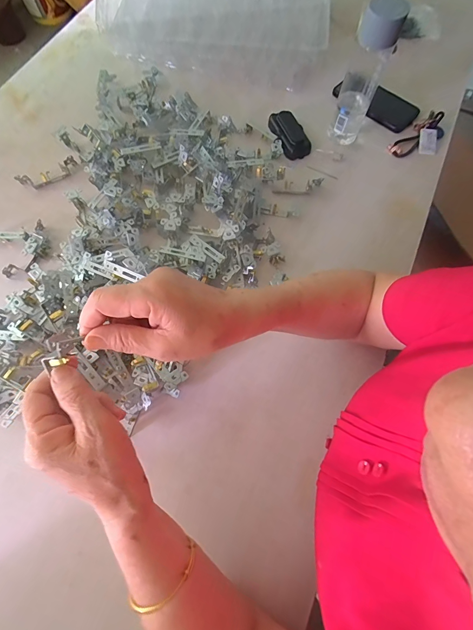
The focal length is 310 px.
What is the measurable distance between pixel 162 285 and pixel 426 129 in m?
0.642

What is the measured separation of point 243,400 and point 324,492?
0.156 meters

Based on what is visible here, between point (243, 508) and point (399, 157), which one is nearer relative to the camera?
point (243, 508)

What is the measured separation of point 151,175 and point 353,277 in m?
0.412

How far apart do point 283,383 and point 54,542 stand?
355 millimetres

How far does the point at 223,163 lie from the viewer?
21.74 inches

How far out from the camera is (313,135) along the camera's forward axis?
644 mm

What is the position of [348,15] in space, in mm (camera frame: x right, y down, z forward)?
(267, -712, 720)

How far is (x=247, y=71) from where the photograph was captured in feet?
2.038

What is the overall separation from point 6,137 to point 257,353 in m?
0.656

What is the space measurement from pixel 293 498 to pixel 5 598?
36.2 centimetres

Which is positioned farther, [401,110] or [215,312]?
[401,110]

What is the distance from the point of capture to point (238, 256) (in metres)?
0.485

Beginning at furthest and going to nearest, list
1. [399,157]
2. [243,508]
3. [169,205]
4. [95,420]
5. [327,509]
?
[399,157], [169,205], [243,508], [327,509], [95,420]

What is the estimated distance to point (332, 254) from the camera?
21.08 inches

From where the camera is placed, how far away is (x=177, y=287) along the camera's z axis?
0.804 ft

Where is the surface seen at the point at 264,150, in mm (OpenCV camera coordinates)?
(54, -322, 594)

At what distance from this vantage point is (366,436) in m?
0.295

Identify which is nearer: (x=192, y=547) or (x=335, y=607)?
(x=335, y=607)

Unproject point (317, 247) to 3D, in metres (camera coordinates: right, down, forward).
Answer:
(0.141, -0.118, 0.538)

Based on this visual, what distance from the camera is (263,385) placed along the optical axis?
441mm

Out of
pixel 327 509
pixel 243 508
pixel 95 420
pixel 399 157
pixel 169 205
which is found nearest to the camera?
pixel 95 420

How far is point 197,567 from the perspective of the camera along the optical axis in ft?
0.953
